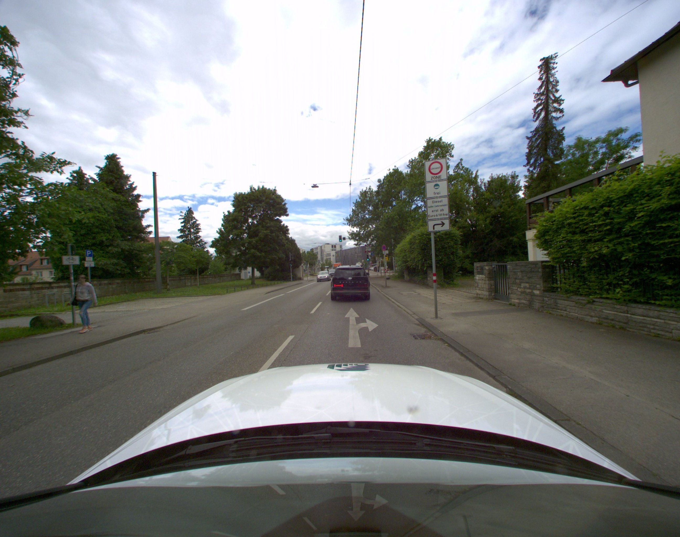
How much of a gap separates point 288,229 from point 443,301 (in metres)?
24.7

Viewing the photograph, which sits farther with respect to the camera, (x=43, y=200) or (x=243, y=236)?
(x=243, y=236)

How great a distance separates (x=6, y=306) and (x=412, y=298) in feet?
66.5

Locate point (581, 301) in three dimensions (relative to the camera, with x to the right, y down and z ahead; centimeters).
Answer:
(543, 78, 584)

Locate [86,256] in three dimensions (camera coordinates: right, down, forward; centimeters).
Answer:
(-1549, -64, 1527)

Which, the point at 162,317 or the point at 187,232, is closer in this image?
the point at 162,317

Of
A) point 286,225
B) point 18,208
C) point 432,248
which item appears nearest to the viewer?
point 18,208

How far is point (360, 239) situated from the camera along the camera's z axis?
113ft

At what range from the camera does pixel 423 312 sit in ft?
26.6

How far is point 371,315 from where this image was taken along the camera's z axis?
824 cm

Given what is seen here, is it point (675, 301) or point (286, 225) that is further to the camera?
point (286, 225)

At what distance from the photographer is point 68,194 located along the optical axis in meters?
7.39

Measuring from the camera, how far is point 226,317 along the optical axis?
937 centimetres

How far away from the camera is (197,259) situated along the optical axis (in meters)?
25.8

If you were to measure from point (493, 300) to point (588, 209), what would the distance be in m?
4.82

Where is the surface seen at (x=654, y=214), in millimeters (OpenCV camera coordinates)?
(4984, -838, 4099)

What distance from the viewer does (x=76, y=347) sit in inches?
242

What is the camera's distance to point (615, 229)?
4.82 meters

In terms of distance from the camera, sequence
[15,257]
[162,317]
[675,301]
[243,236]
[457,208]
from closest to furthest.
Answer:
[675,301]
[15,257]
[162,317]
[457,208]
[243,236]

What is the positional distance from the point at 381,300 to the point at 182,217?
31362 mm

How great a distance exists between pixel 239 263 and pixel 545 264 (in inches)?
1089

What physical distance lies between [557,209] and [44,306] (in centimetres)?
2378

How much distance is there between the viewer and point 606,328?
16.4ft
